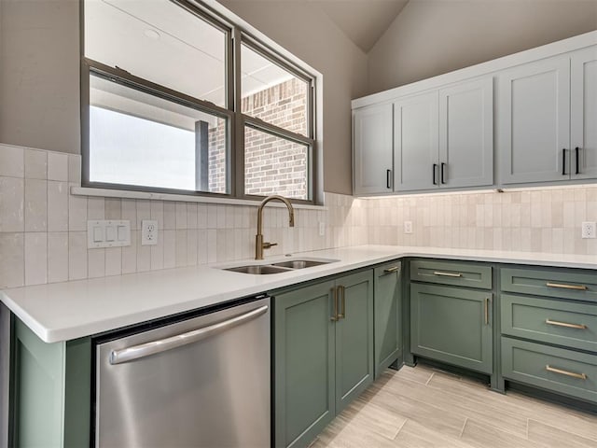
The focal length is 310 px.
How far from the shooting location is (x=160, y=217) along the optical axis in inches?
62.0

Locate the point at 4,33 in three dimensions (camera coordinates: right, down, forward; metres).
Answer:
(-1.07, -0.69, 1.14)

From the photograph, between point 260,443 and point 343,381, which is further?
point 343,381

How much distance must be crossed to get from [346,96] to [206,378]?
9.09 ft

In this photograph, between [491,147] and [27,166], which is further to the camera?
[491,147]

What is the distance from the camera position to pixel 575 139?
2018mm

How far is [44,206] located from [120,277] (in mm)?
396

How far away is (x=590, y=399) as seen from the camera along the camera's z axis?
1.79m

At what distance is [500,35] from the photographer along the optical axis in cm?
257

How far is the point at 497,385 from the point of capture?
6.81ft

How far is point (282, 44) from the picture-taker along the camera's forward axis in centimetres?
231

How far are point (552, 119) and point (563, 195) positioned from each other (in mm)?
609

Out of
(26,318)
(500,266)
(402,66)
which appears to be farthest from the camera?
(402,66)

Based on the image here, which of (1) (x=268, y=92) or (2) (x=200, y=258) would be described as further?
(1) (x=268, y=92)

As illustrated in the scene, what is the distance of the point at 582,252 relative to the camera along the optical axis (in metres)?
2.26

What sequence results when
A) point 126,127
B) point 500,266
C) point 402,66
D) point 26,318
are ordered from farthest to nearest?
point 402,66 → point 500,266 → point 126,127 → point 26,318

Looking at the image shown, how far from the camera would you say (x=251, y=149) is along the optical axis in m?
2.26

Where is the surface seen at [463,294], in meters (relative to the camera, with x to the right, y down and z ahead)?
(1.15, 0.49, 2.19)

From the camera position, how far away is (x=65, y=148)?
1283 millimetres

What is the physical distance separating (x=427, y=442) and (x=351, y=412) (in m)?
0.43

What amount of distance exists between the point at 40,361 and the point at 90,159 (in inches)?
35.4

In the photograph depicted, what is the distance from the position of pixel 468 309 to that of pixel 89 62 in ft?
8.55

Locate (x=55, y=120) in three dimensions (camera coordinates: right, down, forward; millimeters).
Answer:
(-979, -415, 1259)
